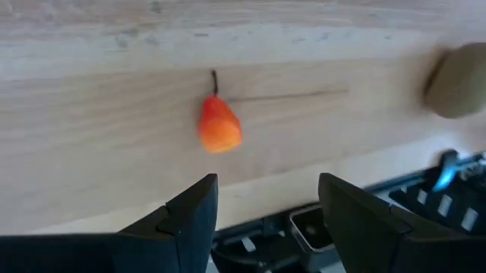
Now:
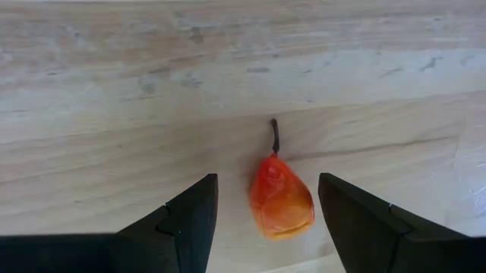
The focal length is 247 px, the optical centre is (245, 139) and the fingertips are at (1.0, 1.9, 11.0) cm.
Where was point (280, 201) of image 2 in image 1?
[220, 128]
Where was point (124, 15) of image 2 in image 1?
out of view
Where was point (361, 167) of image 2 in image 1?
[279, 110]
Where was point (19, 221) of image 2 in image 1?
[21, 142]
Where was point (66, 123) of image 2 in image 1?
[61, 67]
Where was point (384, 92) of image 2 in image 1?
[292, 56]
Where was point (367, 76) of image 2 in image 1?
[278, 43]
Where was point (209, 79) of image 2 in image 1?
[166, 39]
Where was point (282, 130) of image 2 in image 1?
[220, 79]
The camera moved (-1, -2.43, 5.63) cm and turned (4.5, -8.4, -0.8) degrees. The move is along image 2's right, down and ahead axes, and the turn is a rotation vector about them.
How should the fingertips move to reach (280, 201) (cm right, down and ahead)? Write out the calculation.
In image 1: (220, 128)
Lens distortion: small
Corrected for the turn = (220, 128) rotated by (-4.5, 8.4, 0.8) degrees = (256, 147)
Disparity in y = 147 - 201 = -54 px
Pixels from centre = 147 - 139 = 8 px
Depth = (focal length · move down - pixels from centre · move ahead) / disparity = (247 · (-2.43) - 8 · 5.63) / (-54) = (-600.21 - 45.04) / (-54) = -645.25 / (-54) = 11.9 cm
Right of the camera = (x - centre x) · depth / focal length = (280 - 245) · 11.9 / 247 = 1.7 cm
Down from the camera = (y - centre y) · depth / focal length = (201 - 139) · 11.9 / 247 = 3.0 cm
Offset = (right, down, depth) - fingertips = (1.7, 3.0, 11.9) - (1.0, 1.9, 11.0) = (0.7, 1.1, 0.9) cm
If I closed now, would that point be between the fingertips? maybe
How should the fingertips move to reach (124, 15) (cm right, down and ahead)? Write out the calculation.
In image 1: out of view, so can't triangulate
Estimated depth ≈ 9.3 cm
Right of the camera = (x - centre x) · depth / focal length = (124 - 245) · 9.3 / 247 = -4.6 cm
Down from the camera = (y - centre y) · depth / focal length = (15 - 139) · 9.3 / 247 = -4.7 cm
Offset = (right, down, depth) - fingertips = (-4.6, -4.7, 9.3) - (1.0, 1.9, 11.0) = (-5.6, -6.6, -1.7) cm
If I closed now, would that point be between the fingertips? no
